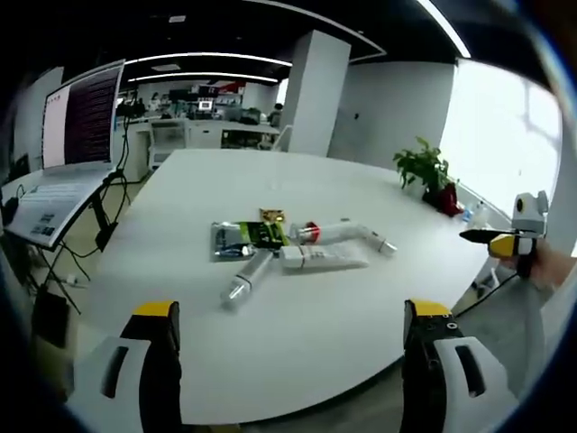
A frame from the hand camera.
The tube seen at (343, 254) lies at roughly 39 cm from the camera.
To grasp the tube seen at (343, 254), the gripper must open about 4 cm.
